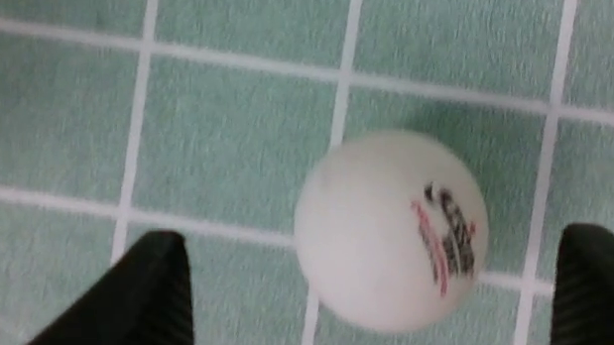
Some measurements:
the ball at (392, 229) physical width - 1.6 in
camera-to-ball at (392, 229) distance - 6.8 in
